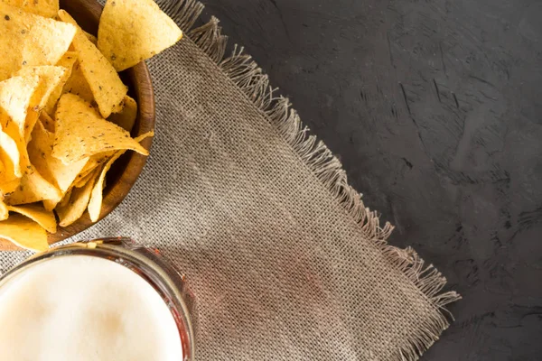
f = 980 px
Give the true size of the tortilla chip located at 98,72 along its longest axis. [centimeters]
Answer:
5.4 centimetres
What's the depth to the tortilla chip located at 98,72, in centimeters?
Answer:
45.8 centimetres
